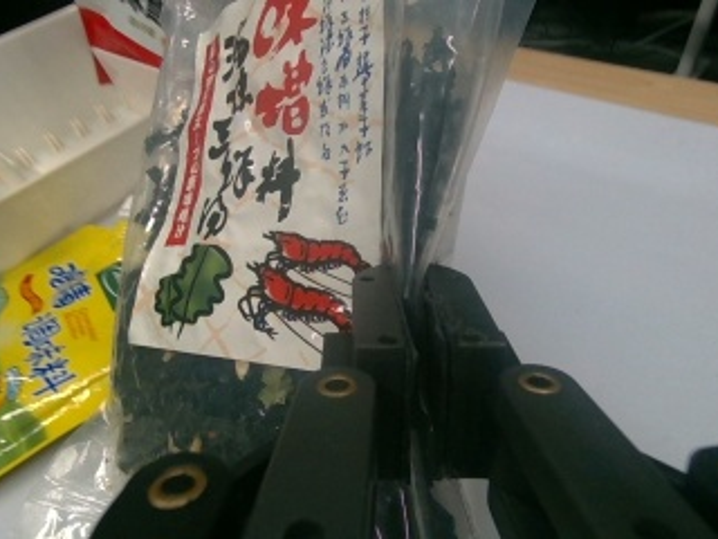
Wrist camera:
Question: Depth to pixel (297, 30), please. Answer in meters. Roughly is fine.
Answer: Around 0.14 meters

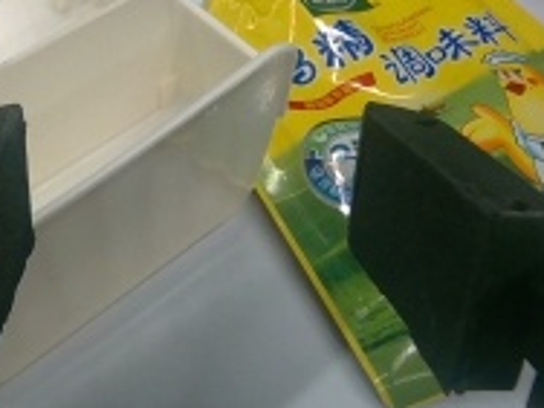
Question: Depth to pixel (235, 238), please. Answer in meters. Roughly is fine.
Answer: Around 0.22 meters

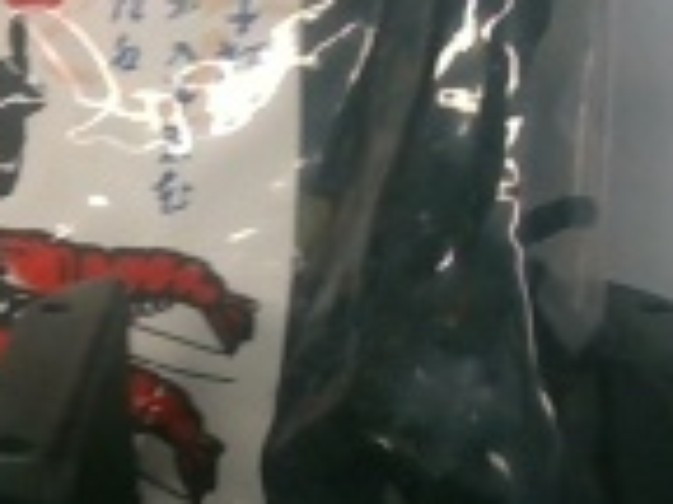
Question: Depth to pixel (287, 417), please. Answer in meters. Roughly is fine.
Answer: Around 0.09 meters

